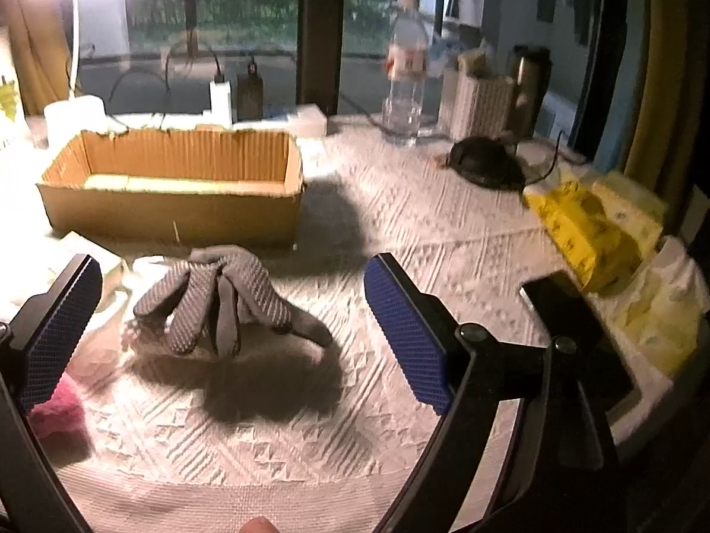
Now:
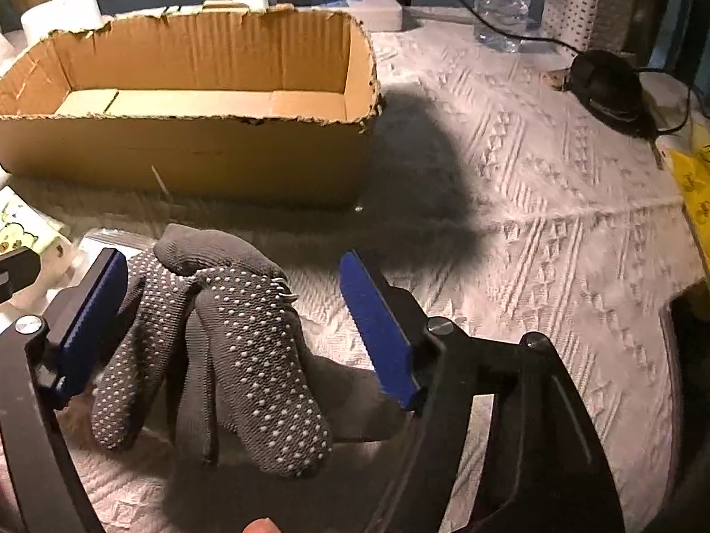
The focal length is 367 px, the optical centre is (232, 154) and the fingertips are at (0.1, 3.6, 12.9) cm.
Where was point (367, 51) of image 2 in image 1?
[298, 157]
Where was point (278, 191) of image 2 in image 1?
[247, 236]
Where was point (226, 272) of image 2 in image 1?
[236, 258]
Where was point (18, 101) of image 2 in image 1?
[61, 177]
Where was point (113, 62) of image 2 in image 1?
[127, 156]
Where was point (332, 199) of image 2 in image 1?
[278, 240]
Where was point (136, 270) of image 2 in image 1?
[182, 268]
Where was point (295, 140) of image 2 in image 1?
[259, 204]
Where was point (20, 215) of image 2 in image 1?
[89, 249]
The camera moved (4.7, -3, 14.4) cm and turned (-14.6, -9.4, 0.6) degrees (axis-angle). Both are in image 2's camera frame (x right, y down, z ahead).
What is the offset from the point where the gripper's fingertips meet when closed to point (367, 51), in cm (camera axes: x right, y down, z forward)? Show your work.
In image 1: (298, 157)
Lens distortion: small
Without the rotation = (298, 157) rotated by (14.6, 9.4, -0.6) degrees = (366, 58)
Shift in y = 58 − 51 = 7 px, too small to triangulate
Depth by eye ≈ 19.3 cm
Right of the camera ≈ 7.7 cm
Down from the camera ≈ -5.8 cm
From the fingertips = (right, down, depth) − fingertips = (7.7, -5.8, 19.3) − (0.1, 3.6, 12.9) = (7.6, -9.4, 6.4) cm
Would the fingertips close on that exact spot? no
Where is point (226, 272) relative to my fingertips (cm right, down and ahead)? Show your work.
In image 1: (236, 258)
Lens distortion: small
Without the rotation = (236, 258) rotated by (14.6, 9.4, -0.6) degrees = (296, 162)
Shift in y = 162 − 272 = -110 px
Pixels from centre = 162 − 154 = 8 px
Depth = (focal length × move down − pixels from centre × move ahead) / shift = (367 × (-3) − 8 × 14.4) / (-110) = (-1101 − 115.2) / (-110) = -1216.2 / (-110) = 11.1 cm
Right of the camera = (x − centre x) × depth / focal length = (226 − 232) × 11.1 / 367 = -0.2 cm
Down from the camera = (y − centre y) × depth / focal length = (272 − 154) × 11.1 / 367 = 3.6 cm
From the fingertips = (right, down, depth) − fingertips = (-0.2, 3.6, 11.1) − (0.1, 3.6, 12.9) = (-0.3, 0.0, -1.8) cm
Would the fingertips close on that exact spot? yes
